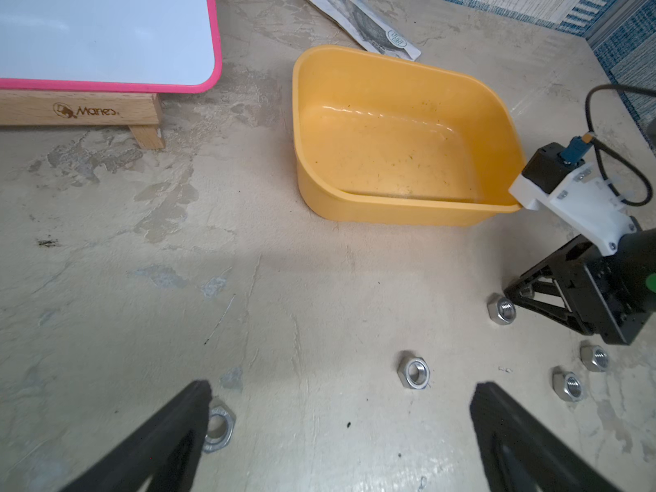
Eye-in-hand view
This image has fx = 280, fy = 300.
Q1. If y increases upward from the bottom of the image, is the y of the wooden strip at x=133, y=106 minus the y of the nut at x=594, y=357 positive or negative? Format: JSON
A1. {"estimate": "positive"}

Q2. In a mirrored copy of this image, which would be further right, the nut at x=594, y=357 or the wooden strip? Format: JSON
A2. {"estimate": "the wooden strip"}

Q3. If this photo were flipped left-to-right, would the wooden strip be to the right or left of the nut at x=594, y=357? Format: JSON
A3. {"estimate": "right"}

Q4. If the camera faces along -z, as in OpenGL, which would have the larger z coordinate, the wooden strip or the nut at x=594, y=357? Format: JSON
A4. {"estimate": "the wooden strip"}

